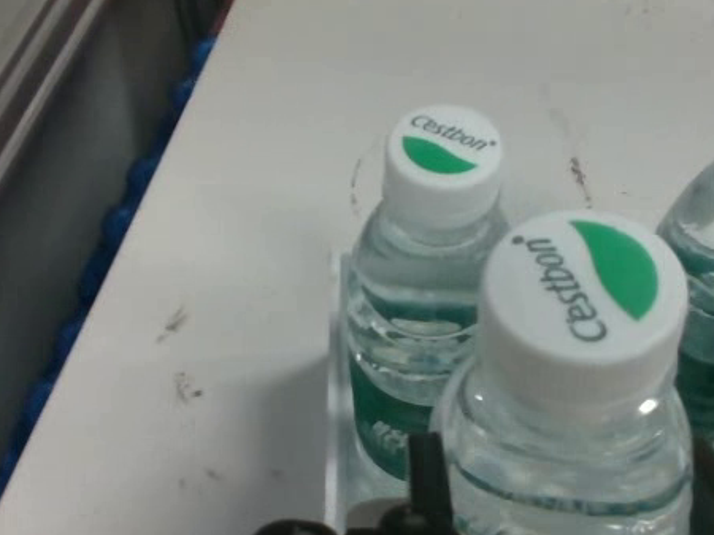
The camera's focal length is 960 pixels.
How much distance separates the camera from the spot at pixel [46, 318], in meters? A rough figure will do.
0.75 m
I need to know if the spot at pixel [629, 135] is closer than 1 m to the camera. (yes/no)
Yes
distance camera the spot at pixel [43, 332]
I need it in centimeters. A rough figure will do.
75 cm
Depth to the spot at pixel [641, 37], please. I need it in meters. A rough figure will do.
0.57 m
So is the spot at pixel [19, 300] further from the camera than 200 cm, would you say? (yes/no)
No
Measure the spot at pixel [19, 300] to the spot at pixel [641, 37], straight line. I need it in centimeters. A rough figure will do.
46 cm
